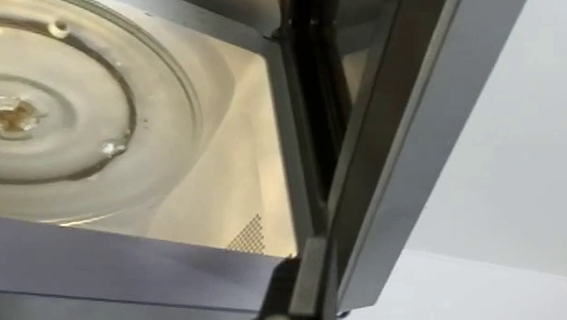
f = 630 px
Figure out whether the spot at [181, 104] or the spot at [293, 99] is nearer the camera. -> spot at [293, 99]
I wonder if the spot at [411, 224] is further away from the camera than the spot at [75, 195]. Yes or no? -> no
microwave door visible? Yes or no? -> yes
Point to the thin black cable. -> no thin black cable in this image
